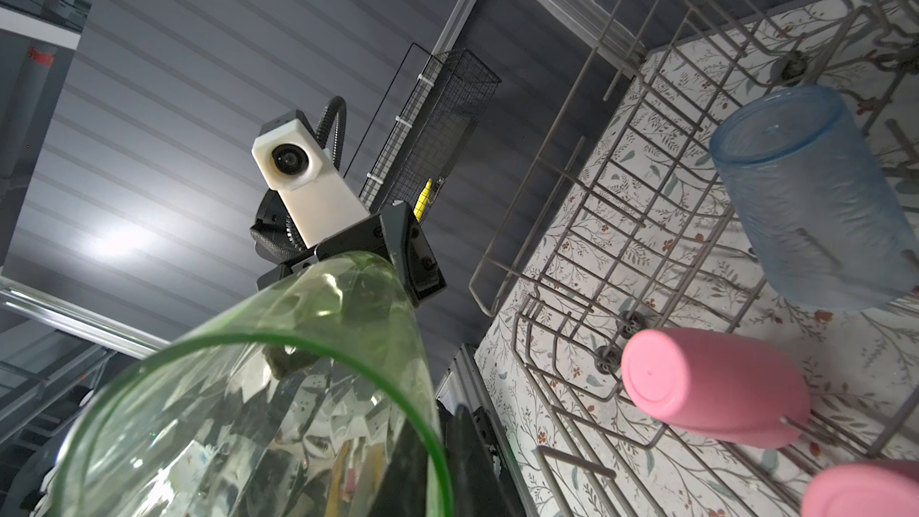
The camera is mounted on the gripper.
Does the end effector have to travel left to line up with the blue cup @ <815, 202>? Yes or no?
no
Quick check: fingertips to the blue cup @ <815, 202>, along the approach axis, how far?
approx. 5.4 in
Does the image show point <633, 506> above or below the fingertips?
below
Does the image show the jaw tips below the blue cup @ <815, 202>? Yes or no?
yes
